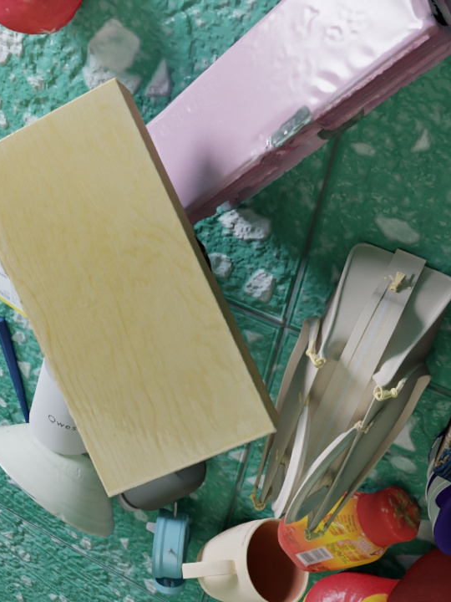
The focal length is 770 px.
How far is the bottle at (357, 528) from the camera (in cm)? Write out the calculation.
Edges: (286, 555), (419, 508)
Actual span ~ 13.0 cm
Span in the image = sqrt((419 - 286)**2 + (555 - 508)**2) = 141 px
Depth = focal length * actual span / span in the image = 770 * 13.0 / 141 = 71.0 cm
